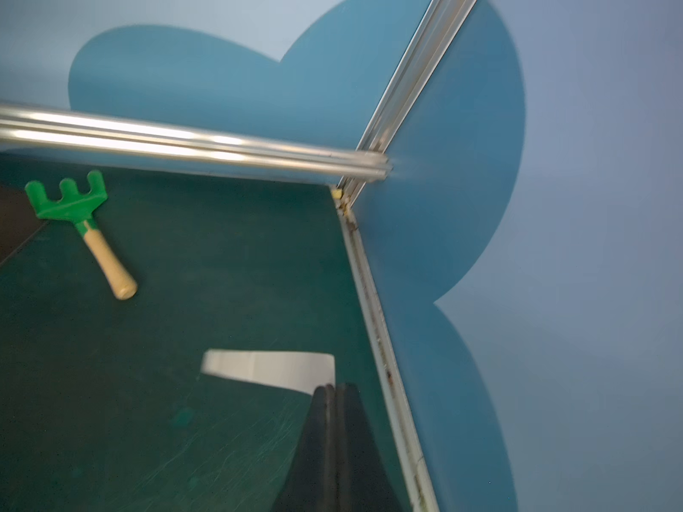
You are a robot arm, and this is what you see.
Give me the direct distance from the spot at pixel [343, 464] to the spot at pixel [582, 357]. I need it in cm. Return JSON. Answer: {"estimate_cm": 24.3}
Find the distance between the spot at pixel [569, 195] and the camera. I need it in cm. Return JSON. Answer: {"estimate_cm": 23.1}
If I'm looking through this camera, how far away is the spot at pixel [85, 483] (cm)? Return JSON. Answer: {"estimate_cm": 24.8}
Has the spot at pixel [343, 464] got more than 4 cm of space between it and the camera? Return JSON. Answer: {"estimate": true}
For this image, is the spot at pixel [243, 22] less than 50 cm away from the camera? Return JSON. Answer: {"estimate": true}
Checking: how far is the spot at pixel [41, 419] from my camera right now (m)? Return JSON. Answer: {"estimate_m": 0.253}
